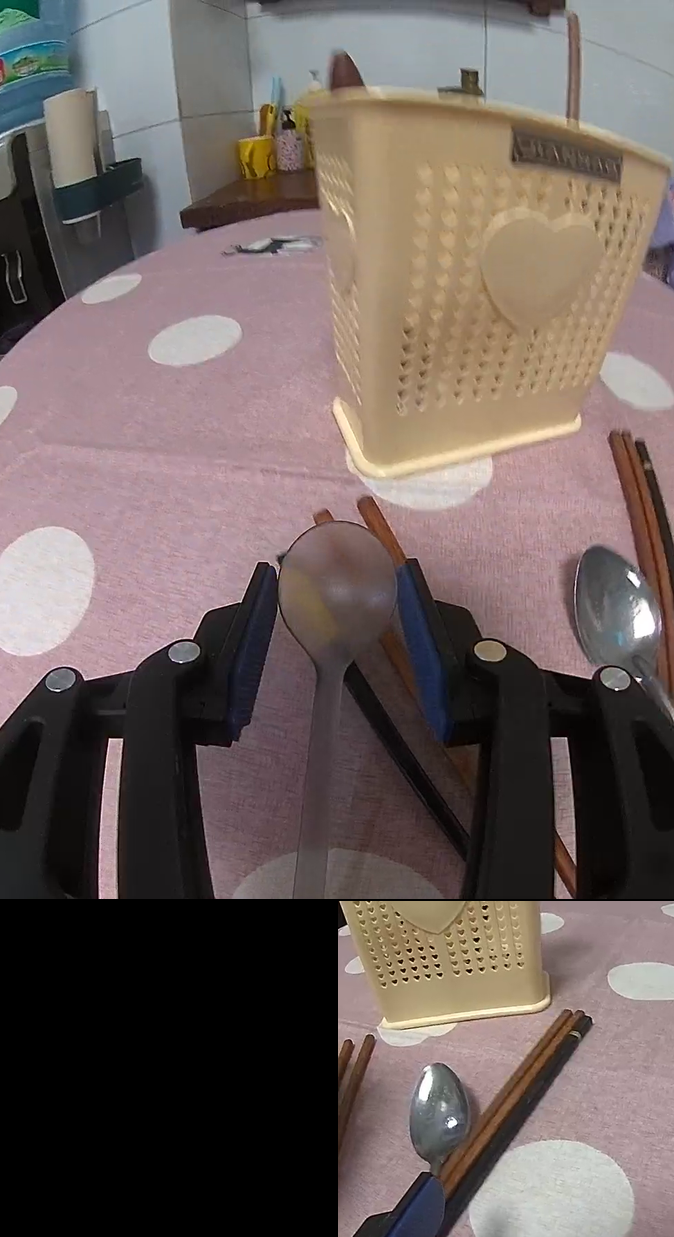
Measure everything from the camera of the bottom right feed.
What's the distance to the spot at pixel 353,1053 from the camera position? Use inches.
10.9

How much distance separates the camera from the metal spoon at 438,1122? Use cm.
18.4

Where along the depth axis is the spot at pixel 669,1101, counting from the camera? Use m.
0.186

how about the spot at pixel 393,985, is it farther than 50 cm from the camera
No.

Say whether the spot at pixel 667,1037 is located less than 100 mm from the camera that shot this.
No.

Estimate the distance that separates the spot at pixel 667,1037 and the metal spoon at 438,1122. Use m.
0.148

